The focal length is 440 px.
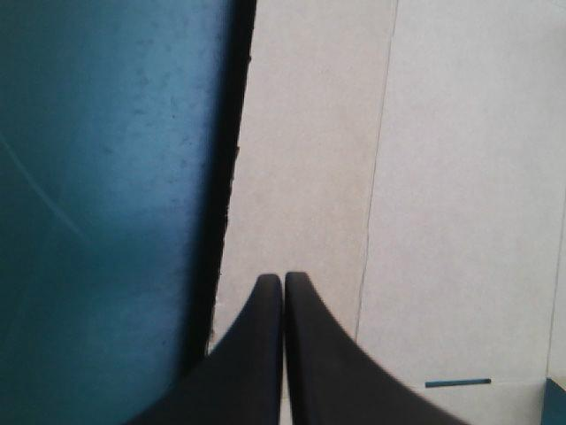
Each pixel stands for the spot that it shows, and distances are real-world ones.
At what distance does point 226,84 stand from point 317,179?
0.074 meters

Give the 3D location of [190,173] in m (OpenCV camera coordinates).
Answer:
(-0.045, -0.009, 0.223)

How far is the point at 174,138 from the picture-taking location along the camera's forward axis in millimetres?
219

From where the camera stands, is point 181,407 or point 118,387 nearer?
point 181,407

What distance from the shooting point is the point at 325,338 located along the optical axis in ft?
0.272

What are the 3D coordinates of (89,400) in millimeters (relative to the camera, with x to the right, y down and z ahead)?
(-88, 97, 204)

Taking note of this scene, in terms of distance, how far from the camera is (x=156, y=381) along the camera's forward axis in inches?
8.50

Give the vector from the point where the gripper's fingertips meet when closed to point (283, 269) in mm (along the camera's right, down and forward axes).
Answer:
(1, 13, 124)

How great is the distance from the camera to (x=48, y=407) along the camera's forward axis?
197 millimetres

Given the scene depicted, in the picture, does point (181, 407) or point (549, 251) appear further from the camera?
point (549, 251)

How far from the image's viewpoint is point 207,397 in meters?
0.065

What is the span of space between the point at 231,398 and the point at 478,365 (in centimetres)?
29.3

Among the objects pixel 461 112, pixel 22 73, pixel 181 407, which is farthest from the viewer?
pixel 461 112

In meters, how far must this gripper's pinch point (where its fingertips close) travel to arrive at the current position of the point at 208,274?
0.114

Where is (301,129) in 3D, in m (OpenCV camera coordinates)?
(0.012, -0.035, 0.248)

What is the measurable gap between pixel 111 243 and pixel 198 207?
0.044 meters

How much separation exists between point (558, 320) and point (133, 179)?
12.78 inches

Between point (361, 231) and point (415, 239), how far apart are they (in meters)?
0.042

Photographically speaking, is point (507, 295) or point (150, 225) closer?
point (150, 225)

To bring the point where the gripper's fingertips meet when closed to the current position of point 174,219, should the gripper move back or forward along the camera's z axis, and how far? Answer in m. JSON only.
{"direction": "forward", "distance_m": 0.100}

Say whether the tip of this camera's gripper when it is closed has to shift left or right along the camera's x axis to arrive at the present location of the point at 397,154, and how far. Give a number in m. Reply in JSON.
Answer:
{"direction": "right", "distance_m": 0.073}

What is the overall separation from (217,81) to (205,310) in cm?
11.9

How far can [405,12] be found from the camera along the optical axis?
0.278 m

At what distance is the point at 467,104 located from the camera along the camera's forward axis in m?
0.298

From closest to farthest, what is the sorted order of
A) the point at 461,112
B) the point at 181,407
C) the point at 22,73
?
the point at 181,407 < the point at 22,73 < the point at 461,112

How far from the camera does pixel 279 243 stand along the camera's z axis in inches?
9.56

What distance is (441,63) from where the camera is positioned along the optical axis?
28.9 centimetres
